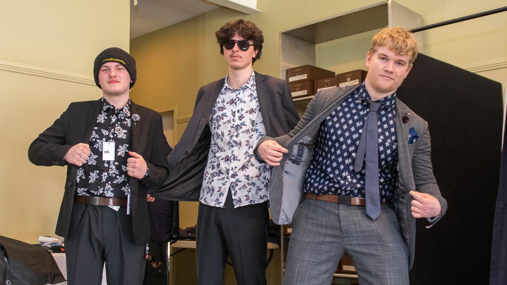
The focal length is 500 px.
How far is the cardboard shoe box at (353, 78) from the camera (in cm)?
418.0
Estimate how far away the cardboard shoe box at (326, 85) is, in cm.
437.1
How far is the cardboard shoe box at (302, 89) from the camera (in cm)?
446.1
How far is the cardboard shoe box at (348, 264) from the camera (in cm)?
406.6
